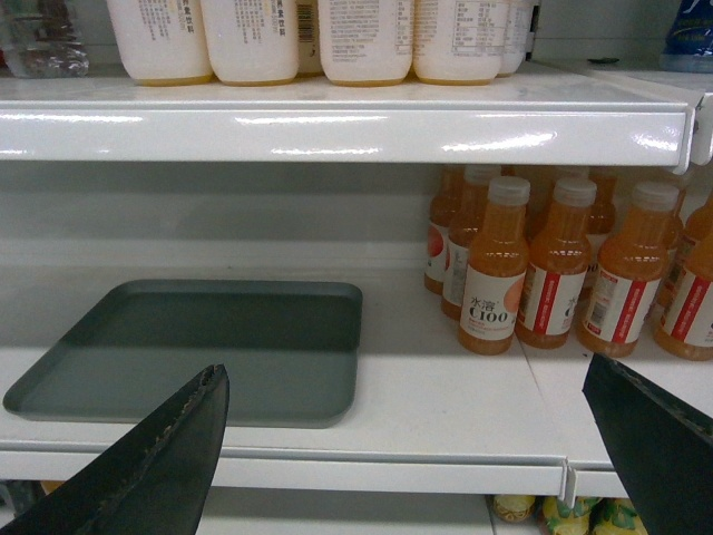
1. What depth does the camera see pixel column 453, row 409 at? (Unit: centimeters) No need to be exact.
44 centimeters
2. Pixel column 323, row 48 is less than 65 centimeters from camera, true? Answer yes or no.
Yes
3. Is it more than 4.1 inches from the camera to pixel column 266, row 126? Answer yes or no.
Yes
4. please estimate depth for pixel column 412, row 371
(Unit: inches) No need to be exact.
19 inches
